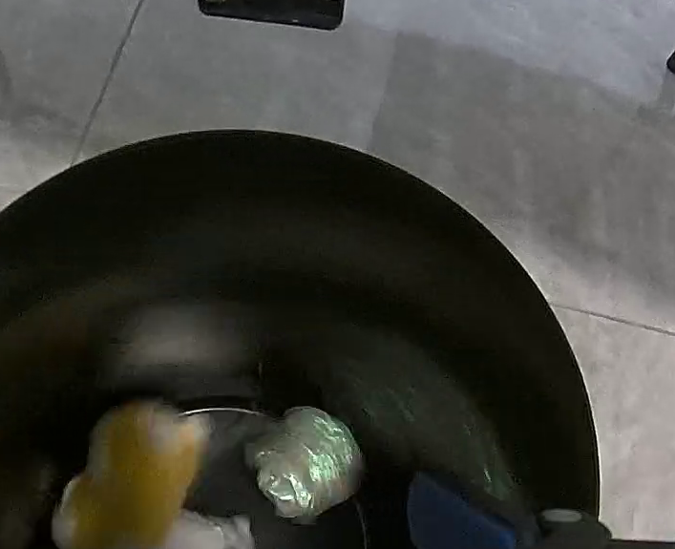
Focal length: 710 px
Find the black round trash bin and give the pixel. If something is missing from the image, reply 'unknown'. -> x=235, y=225
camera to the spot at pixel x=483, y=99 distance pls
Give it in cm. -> 63.4cm.
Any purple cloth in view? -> No.
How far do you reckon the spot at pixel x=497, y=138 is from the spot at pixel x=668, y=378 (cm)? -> 25.1cm.
